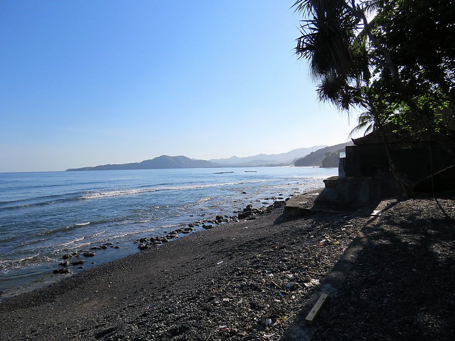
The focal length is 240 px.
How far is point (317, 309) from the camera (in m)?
2.373
